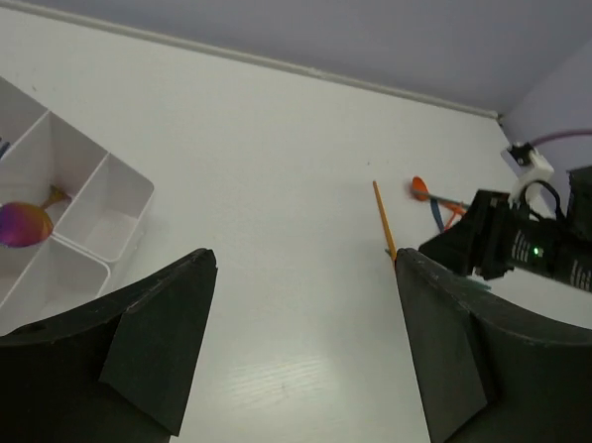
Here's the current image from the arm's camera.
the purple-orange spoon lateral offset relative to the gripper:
19.6 cm to the left
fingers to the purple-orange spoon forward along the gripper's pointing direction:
7.7 cm
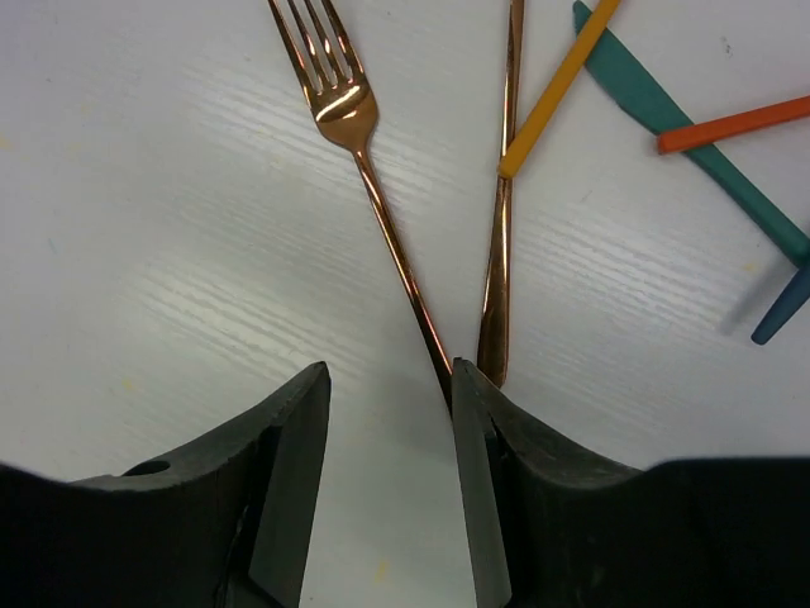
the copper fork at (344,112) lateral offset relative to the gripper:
1.7 cm to the left
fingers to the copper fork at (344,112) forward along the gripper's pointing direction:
8.8 cm
